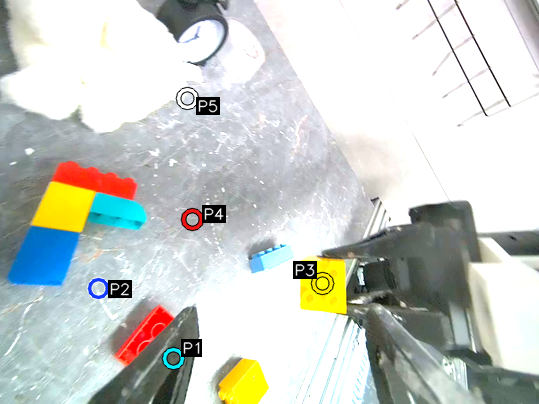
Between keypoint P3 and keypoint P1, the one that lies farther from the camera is keypoint P3.
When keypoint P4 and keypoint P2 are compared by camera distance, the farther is keypoint P4.
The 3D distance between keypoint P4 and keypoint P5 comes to 19.4 cm.
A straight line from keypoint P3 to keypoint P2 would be 21.7 cm long.
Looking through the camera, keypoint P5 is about 37.4 cm away.
